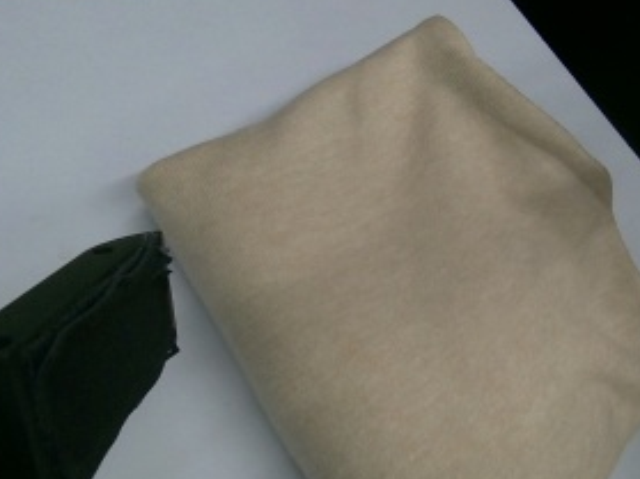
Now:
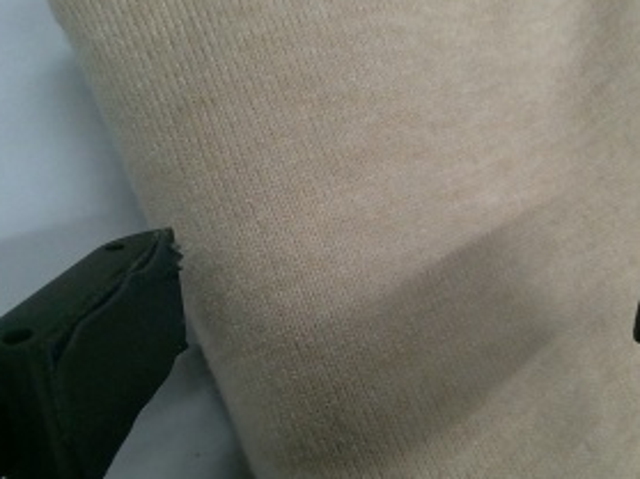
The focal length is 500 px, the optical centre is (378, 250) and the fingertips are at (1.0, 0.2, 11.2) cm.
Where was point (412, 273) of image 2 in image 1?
[316, 284]
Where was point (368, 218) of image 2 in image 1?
[291, 263]
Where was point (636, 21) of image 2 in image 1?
[438, 135]
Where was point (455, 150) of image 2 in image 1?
[335, 223]
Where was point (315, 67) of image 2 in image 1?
[259, 198]
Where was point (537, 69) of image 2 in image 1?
[382, 172]
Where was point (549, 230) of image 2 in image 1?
[394, 254]
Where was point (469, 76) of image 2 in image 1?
[341, 185]
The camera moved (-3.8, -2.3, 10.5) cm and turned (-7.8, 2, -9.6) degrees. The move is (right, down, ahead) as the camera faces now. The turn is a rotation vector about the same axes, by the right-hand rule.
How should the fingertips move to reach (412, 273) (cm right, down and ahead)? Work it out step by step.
Same point in image 1: (316, 284)
Lens distortion: small
Without the rotation = (316, 284) rotated by (7.8, -2, 9.6) degrees = (299, 204)
Parallax in x = 299 - 412 = -113 px
Pixels from centre = 299 - 378 = -79 px
Depth = (focal length · move right - pixels from centre · move ahead) / parallax = (500 · (-3.8) - (-79) · 10.5) / (-113) = (-1900 - (-829.5)) / (-113) = -1070.5 / (-113) = 9.5 cm
Right of the camera = (x - centre x) · depth / focal length = (412 - 378) · 9.5 / 500 = 0.6 cm
Down from the camera = (y - centre y) · depth / focal length = (273 - 250) · 9.5 / 500 = 0.4 cm
From the fingertips = (right, down, depth) - fingertips = (0.6, 0.4, 9.5) - (1.0, 0.2, 11.2) = (-0.4, 0.2, -1.7) cm
Is that point where the fingertips would close? yes
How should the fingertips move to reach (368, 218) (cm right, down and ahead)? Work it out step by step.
Same point in image 1: (291, 263)
Lens distortion: small
Without the rotation = (291, 263) rotated by (7.8, -2, 9.6) degrees = (277, 178)
Parallax in x = 277 - 368 = -91 px
Pixels from centre = 277 - 378 = -101 px
Depth = (focal length · move right - pixels from centre · move ahead) / parallax = (500 · (-3.8) - (-101) · 10.5) / (-91) = (-1900 - (-1060.5)) / (-91) = -839.5 / (-91) = 9.2 cm
Right of the camera = (x - centre x) · depth / focal length = (368 - 378) · 9.2 / 500 = -0.2 cm
Down from the camera = (y - centre y) · depth / focal length = (218 - 250) · 9.2 / 500 = -0.6 cm
From the fingertips = (right, down, depth) - fingertips = (-0.2, -0.6, 9.2) - (1.0, 0.2, 11.2) = (-1.2, -0.8, -2.0) cm
Is that point where the fingertips would close? maybe
